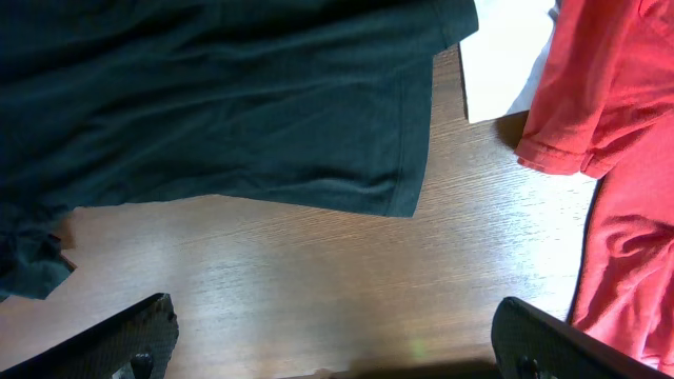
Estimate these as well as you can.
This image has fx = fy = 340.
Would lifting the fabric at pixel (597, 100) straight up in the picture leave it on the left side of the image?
No.

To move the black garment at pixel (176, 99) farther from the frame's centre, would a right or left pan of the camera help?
Right.

